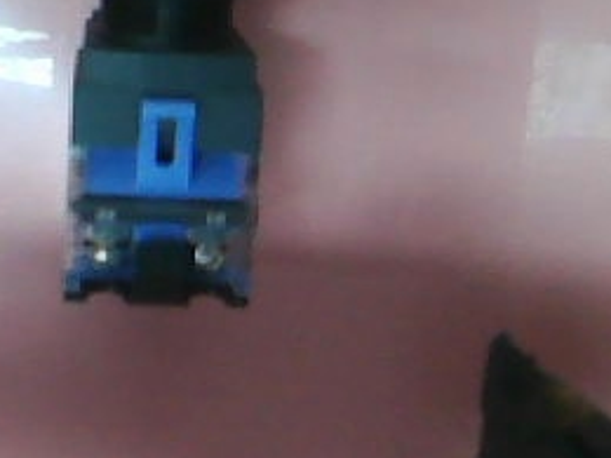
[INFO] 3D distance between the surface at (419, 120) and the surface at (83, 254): 2.9 in.
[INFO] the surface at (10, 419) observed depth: 8.3 in.
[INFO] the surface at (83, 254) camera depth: 6.7 in.
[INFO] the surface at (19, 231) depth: 8.1 in.
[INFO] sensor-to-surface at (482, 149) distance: 8.6 in.
